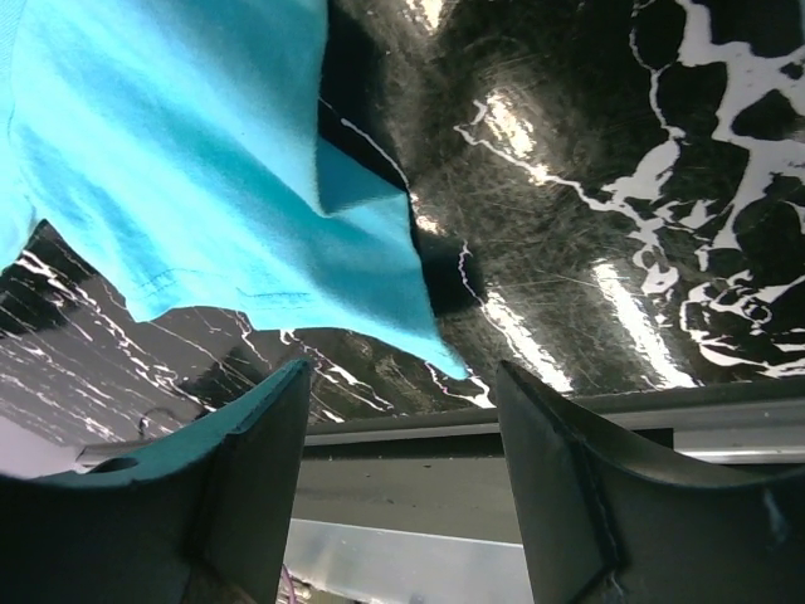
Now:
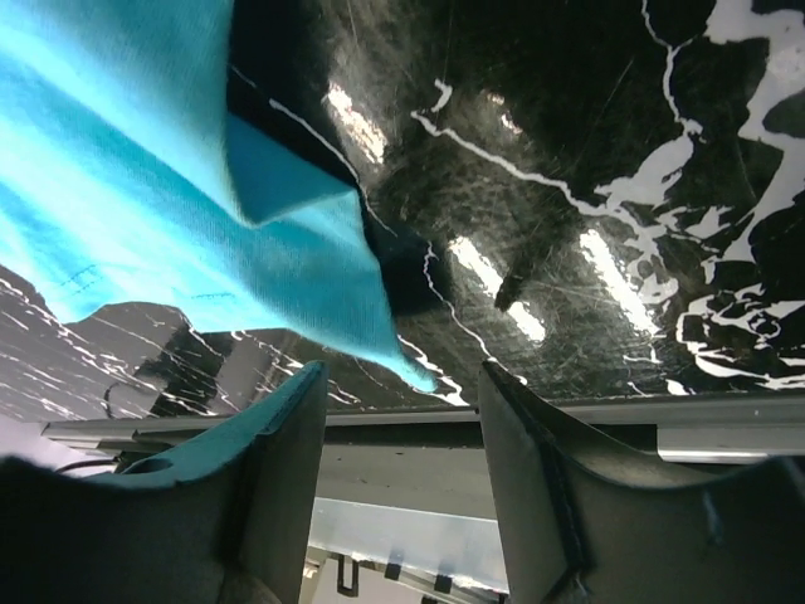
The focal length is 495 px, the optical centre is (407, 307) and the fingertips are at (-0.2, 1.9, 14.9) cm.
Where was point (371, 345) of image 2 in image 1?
[412, 329]
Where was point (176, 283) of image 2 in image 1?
[241, 284]
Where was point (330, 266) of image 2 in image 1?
[379, 261]
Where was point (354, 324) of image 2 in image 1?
[398, 311]
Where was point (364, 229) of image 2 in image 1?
[410, 228]
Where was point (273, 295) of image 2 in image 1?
[331, 283]
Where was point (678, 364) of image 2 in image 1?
[685, 354]
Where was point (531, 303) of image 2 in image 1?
[552, 296]
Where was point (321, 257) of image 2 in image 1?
[372, 253]
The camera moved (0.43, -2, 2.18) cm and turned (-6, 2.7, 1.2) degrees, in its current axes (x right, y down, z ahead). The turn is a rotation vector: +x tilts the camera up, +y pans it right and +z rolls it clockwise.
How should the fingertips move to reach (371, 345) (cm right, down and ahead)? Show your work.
In image 1: (412, 329)
Lens distortion: small
With the camera's turn undone = (412, 329) rotated by (6, -2.7, -1.2) degrees = (389, 277)
Shift in y = 277 - 345 = -68 px
Pixels from centre = 277 - 307 = -30 px
Depth = (focal length × move down - pixels from centre × move ahead) / shift = (495 × (-2) - (-30) × 2.18) / (-68) = (-990 - (-65.4)) / (-68) = -924.6 / (-68) = 13.6 cm
Right of the camera = (x - centre x) × depth / focal length = (371 - 407) × 13.6 / 495 = -1.0 cm
Down from the camera = (y - centre y) × depth / focal length = (345 - 307) × 13.6 / 495 = 1.0 cm
Offset = (right, down, depth) - fingertips = (-1.0, 1.0, 13.6) - (-0.2, 1.9, 14.9) = (-0.8, -0.9, -1.3) cm
Would closing now pinch that exact spot? maybe
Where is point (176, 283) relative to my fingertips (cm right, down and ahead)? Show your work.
In image 1: (241, 284)
Lens distortion: small
With the camera's turn undone = (241, 284) rotated by (6, -2.7, -1.2) degrees = (212, 235)
Shift in y = 235 - 283 = -48 px
Pixels from centre = 235 - 307 = -72 px
Depth = (focal length × move down - pixels from centre × move ahead) / shift = (495 × (-2) - (-72) × 2.18) / (-48) = (-990 - (-156.96)) / (-48) = -833.04 / (-48) = 17.4 cm
Right of the camera = (x - centre x) × depth / focal length = (176 - 407) × 17.4 / 495 = -8.1 cm
Down from the camera = (y - centre y) × depth / focal length = (283 - 307) × 17.4 / 495 = -0.8 cm
Offset = (right, down, depth) - fingertips = (-8.1, -0.8, 17.4) - (-0.2, 1.9, 14.9) = (-7.9, -2.7, 2.5) cm
Would closing now pinch that exact spot? no
